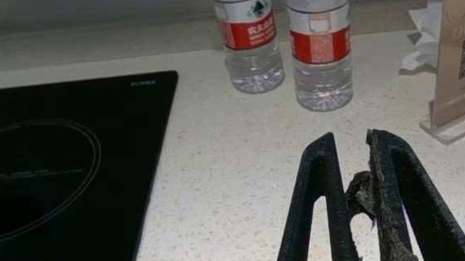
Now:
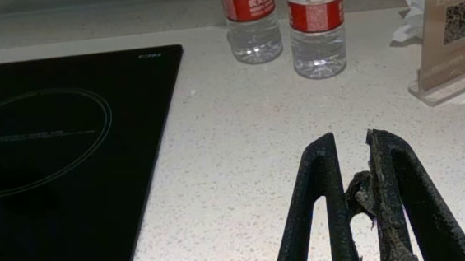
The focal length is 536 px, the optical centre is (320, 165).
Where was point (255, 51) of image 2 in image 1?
[255, 79]
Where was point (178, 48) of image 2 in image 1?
[173, 74]
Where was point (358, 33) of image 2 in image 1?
[364, 60]
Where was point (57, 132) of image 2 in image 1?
[41, 171]
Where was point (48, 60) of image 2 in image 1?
[35, 87]
